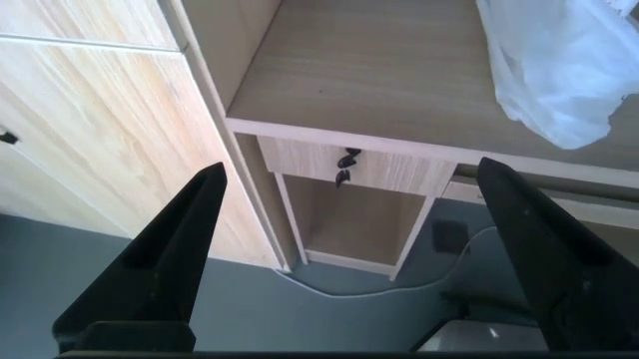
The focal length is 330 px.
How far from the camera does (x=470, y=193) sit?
1.658 ft

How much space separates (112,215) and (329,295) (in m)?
0.643

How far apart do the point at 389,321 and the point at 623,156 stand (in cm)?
73.7

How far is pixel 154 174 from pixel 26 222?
1061mm

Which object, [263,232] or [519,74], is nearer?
[519,74]

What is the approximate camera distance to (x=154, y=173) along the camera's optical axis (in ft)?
1.904

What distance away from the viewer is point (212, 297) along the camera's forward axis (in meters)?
1.015

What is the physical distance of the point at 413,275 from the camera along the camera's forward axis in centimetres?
101.8

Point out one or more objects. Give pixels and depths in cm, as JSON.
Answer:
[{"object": "drawer", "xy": [347, 164], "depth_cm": 46.1}, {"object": "bag", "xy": [559, 60], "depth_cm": 32.5}]

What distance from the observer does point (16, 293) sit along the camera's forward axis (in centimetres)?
109.1

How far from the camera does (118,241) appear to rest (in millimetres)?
1179

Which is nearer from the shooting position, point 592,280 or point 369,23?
point 592,280

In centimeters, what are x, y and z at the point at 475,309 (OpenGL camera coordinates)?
(46.4, -36.6, -96.1)

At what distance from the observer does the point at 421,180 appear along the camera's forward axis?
50.0cm

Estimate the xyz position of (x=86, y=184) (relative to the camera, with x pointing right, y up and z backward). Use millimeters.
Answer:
(-492, 2, -691)

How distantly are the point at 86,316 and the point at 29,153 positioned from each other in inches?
29.00

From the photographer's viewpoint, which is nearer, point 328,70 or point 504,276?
point 328,70

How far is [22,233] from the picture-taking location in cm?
121.5
